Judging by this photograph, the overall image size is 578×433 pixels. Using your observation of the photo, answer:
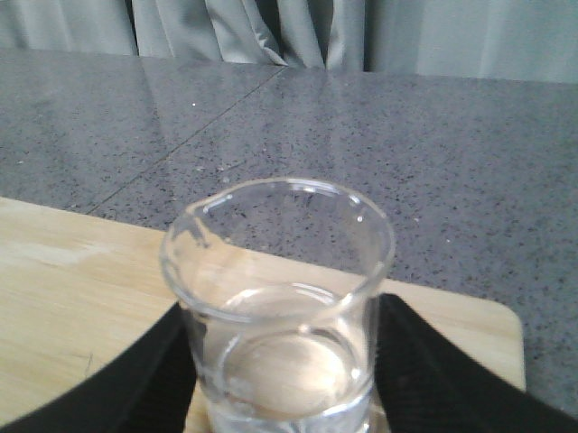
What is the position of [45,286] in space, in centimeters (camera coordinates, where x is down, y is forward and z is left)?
(3.1, 17.3, 9.5)

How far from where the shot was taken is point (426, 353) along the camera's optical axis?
3.31 inches

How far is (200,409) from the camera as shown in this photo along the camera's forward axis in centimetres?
12.2

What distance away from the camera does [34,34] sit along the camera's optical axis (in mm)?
613

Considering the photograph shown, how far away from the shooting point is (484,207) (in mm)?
239

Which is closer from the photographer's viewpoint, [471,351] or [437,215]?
[471,351]

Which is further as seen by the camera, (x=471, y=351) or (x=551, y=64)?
(x=551, y=64)

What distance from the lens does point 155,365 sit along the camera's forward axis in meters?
0.08

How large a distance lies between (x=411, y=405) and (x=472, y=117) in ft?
0.99

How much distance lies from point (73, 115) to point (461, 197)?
32.3cm

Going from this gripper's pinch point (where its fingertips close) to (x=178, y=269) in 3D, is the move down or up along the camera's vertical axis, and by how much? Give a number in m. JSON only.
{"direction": "up", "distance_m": 0.018}

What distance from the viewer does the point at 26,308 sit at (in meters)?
0.16

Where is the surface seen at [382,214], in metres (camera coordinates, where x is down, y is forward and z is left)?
(0.004, 0.228, -0.047)

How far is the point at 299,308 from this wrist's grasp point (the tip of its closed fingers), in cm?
1.2

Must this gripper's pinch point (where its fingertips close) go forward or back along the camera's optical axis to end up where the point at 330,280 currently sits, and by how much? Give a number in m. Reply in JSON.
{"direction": "forward", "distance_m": 0.045}

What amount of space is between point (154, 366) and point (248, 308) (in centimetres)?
4.0

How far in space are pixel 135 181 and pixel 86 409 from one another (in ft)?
0.75

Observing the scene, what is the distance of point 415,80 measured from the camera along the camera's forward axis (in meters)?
0.43

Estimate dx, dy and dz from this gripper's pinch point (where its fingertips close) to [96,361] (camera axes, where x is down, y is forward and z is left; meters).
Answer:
(0.017, 0.024, 0.063)

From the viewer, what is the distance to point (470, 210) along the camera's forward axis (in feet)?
0.78

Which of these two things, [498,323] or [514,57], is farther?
[514,57]

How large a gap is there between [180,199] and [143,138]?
10.4 cm

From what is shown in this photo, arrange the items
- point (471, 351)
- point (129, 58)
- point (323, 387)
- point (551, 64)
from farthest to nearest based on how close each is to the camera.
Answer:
point (129, 58) > point (551, 64) > point (471, 351) > point (323, 387)

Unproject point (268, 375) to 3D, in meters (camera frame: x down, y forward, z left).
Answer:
(0.040, 0.104, 0.006)

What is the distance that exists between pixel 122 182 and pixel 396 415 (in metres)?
0.23

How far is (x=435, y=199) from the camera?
247 mm

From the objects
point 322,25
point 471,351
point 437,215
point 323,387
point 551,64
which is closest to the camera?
point 323,387
